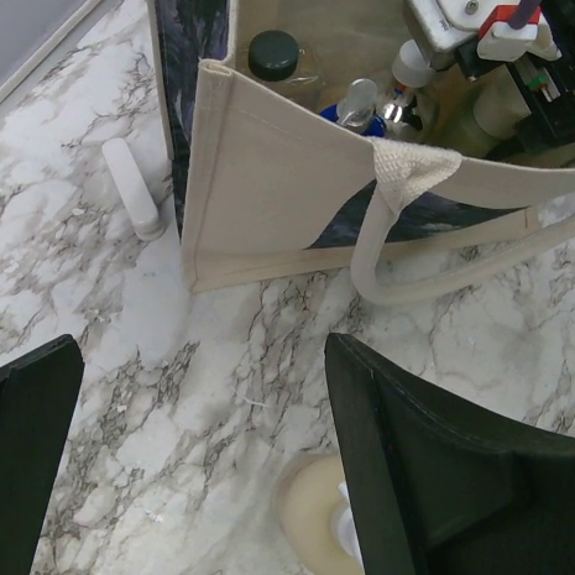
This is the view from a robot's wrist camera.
* **line length the small white tube located at <126, 173> to the black cap located at <272, 48>:** 19.4cm.
* **distance from camera to the black cap located at <272, 48>:** 34.0cm.
* **the black cap located at <272, 48> grasp width:** 3.5cm.
* **the small white tube located at <126, 173> z-depth:** 47.2cm.
